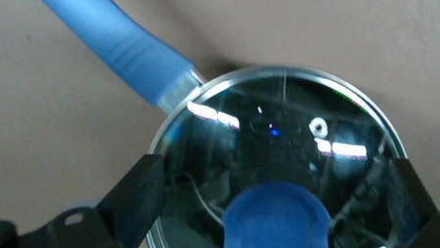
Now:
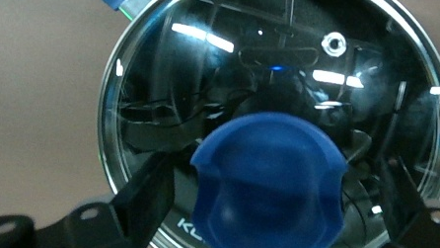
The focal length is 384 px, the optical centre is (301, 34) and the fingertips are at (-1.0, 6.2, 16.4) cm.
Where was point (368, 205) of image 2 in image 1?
out of view
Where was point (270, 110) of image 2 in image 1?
[273, 179]
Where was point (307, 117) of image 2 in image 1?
[301, 182]
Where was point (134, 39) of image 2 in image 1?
[171, 128]
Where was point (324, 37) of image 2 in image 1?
[311, 119]
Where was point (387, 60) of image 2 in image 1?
[362, 134]
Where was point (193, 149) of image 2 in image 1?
[214, 213]
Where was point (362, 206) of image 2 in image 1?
out of view
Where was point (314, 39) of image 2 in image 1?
[303, 115]
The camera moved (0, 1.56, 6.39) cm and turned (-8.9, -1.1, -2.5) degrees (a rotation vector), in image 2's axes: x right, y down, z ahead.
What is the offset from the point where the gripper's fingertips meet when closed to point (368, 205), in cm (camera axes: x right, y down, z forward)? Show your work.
Match in image 1: out of view, so can't triangulate
Estimated depth: about 18.1 cm
Right of the camera = (x - centre x) * depth / focal length = (368 - 301) * 18.1 / 384 = 3.2 cm
Down from the camera = (y - centre y) * depth / focal length = (205 - 34) * 18.1 / 384 = 8.1 cm
Offset = (right, down, depth) - fingertips = (3.2, 8.1, 18.1) - (-1.0, 6.2, 16.4) = (4.2, 1.9, 1.7) cm
Between the fingers? no
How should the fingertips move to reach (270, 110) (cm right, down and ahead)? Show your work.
Match in image 1: (273, 179)
Lens distortion: small
Without the rotation = (273, 179) rotated by (8.9, 1.1, 2.5) degrees = (277, 113)
Shift in x = 277 - 270 = 7 px, too small to triangulate
Estimated depth: about 17.2 cm
Right of the camera = (x - centre x) * depth / focal length = (270 - 301) * 17.2 / 384 = -1.4 cm
Down from the camera = (y - centre y) * depth / focal length = (110 - 34) * 17.2 / 384 = 3.4 cm
Offset = (right, down, depth) - fingertips = (-1.4, 3.4, 17.2) - (-1.0, 6.2, 16.4) = (-0.4, -2.8, 0.8) cm
Between the fingers? no
